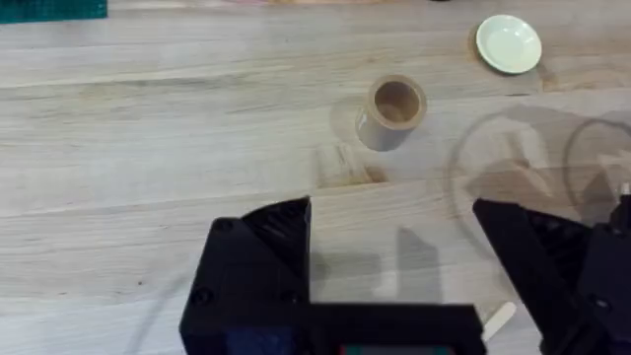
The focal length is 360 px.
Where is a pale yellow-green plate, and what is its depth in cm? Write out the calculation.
Position in the image: (510, 43)
Edges: (475, 44), (540, 44)
Size in the image = 540 − 475 = 65 px
Actual size ≈ 8.1 cm
Distance from the camera = focal length × actual size ÷ size in the image = 360 × 8.1 ÷ 65 = 44.9 cm
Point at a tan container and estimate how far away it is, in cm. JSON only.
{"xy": [395, 108], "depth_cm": 37.4}
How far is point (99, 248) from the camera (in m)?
0.338
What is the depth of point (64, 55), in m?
0.387
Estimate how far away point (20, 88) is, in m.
0.373
